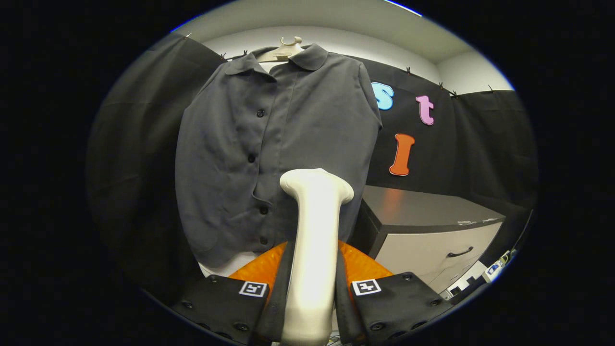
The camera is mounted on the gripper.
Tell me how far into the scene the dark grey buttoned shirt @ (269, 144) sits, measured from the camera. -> 0.263 m.
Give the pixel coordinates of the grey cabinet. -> (432, 226)
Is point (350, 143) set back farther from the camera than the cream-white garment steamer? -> Yes.
